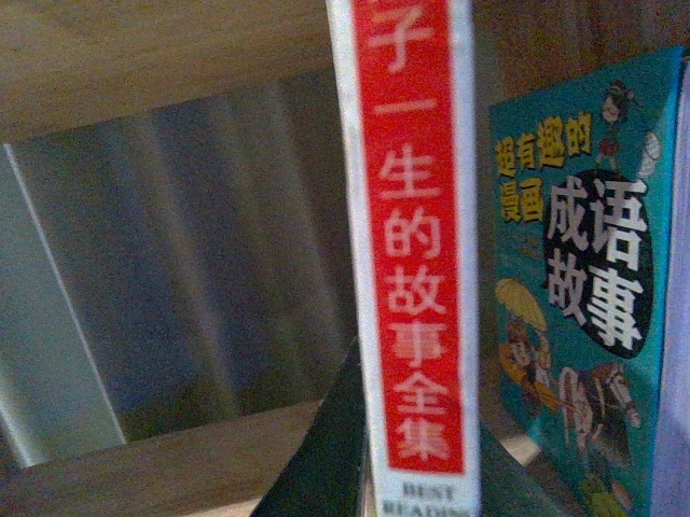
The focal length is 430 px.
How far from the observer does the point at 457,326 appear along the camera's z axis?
0.190 feet

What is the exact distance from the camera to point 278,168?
1.617 ft

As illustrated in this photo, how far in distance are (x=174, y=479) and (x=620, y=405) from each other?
1.315 ft

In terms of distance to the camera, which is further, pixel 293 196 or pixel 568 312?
pixel 293 196

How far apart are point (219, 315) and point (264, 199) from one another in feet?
0.501

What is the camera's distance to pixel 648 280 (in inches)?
6.95

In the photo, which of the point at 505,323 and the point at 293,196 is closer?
the point at 505,323

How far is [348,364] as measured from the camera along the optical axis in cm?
8.5

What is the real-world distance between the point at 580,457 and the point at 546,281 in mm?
103

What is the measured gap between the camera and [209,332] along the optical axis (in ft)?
1.743

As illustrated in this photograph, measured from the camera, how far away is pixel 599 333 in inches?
8.50

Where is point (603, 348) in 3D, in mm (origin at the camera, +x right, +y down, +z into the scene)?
(130, 42, 214)

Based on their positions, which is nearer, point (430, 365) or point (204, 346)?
point (430, 365)

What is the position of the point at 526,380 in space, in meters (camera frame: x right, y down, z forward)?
(0.130, 0.083, 0.306)

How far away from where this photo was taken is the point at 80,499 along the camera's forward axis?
43.1 cm

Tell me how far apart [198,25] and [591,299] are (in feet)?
0.794

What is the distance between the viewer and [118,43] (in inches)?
8.29

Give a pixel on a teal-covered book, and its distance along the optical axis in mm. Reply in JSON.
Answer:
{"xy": [588, 291], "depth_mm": 222}
